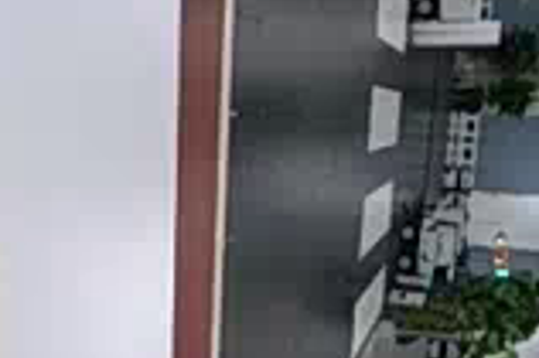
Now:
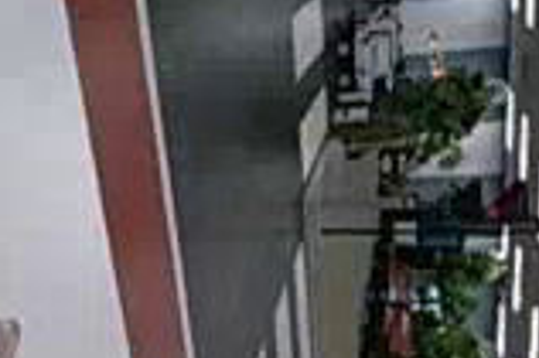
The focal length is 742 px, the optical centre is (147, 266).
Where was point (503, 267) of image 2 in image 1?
out of view
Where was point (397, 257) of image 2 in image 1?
out of view
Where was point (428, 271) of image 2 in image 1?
out of view
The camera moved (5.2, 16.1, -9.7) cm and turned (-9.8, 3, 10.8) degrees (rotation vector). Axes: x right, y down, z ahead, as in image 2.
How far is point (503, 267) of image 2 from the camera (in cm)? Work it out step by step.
Match in image 1: out of view, so can't triangulate
Depth ≈ 1292.1 cm
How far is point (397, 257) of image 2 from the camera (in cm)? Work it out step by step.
Match in image 1: out of view, so can't triangulate
Depth ≈ 1322.3 cm
